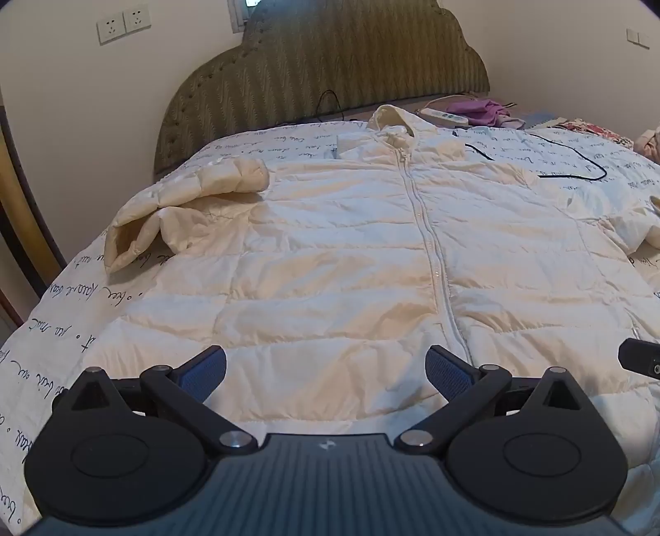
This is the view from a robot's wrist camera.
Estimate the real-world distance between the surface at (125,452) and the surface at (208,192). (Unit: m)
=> Best guess: 0.318 m.
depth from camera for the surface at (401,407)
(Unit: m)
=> Depth: 0.164 m.
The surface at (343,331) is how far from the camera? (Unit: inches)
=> That's 8.3 in.
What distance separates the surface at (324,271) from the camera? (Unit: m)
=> The depth is 0.267 m.
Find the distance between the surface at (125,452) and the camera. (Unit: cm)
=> That's 4.6 cm.
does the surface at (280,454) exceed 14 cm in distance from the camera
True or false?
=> False.
